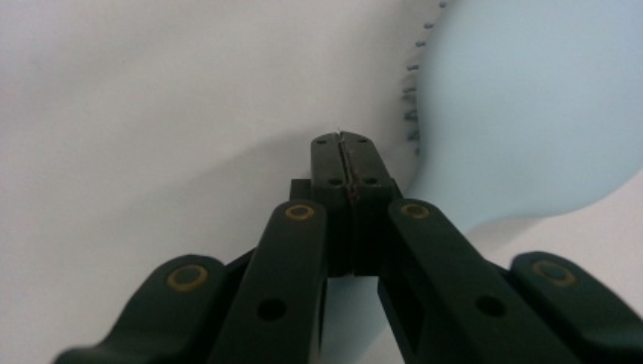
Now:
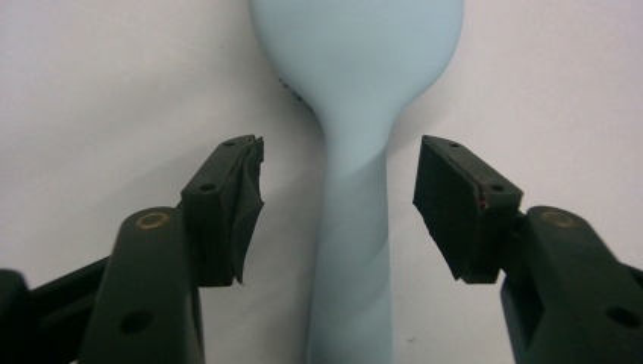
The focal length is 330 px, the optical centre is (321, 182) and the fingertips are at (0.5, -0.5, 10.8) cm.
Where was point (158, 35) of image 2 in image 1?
[270, 118]
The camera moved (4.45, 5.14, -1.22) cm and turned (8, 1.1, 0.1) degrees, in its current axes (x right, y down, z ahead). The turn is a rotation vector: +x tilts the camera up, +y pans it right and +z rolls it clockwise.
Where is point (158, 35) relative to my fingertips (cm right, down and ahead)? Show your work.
Same point in image 1: (270, 118)
Lens distortion: small
Corrected for the turn = (270, 118) rotated by (-8, -1.1, -0.1) degrees = (264, 165)
Shift in y = 165 - 35 = 130 px
Pixels from centre = 165 - 182 = -17 px
Depth = (focal length × move down - pixels from centre × move ahead) / shift = (330 × 5.14 - (-17) × (-1.22)) / 130 = (1696.2 - 20.74) / 130 = 1675.46 / 130 = 12.9 cm
Right of the camera = (x - centre x) × depth / focal length = (158 - 321) × 12.9 / 330 = -6.4 cm
Down from the camera = (y - centre y) × depth / focal length = (35 - 182) × 12.9 / 330 = -5.7 cm
From the fingertips = (right, down, depth) - fingertips = (-6.4, -5.7, 12.9) - (0.5, -0.5, 10.8) = (-6.9, -5.2, 2.1) cm
Between the fingers? no
